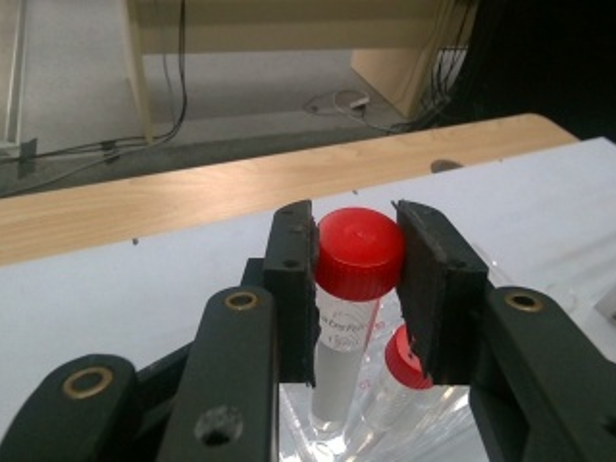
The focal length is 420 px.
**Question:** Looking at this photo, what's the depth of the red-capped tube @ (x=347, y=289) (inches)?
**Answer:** Around 3.9 inches

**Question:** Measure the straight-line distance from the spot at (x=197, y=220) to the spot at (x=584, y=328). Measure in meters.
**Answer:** Around 0.329 meters

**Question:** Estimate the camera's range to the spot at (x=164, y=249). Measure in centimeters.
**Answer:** Around 32.0 centimeters

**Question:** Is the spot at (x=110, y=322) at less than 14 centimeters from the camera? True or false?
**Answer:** False

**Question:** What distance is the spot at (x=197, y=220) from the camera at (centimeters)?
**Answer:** Around 37.5 centimeters

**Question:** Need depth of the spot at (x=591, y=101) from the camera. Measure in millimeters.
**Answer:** Around 1103 millimeters

